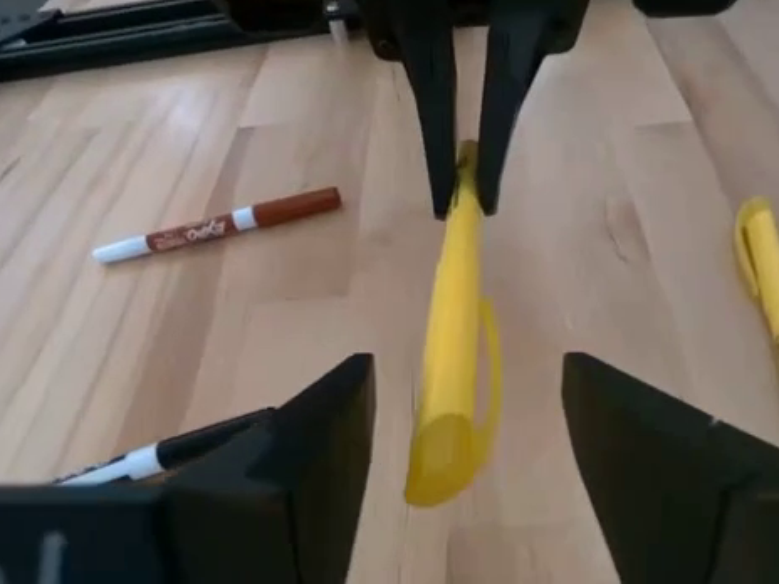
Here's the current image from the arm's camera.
Prompt: If the orange-and-white marker at (269, 213) is tapped gently on its left side as the camera sees it, so it shifts a bit, are the yellow marker at (450, 440) and the orange-and-white marker at (269, 213) closer together or further apart afterwards?
Response: Closer together.

Prompt: Would someone who claims the orange-and-white marker at (269, 213) lies right of the image centre be mistaken?
Response: Yes.

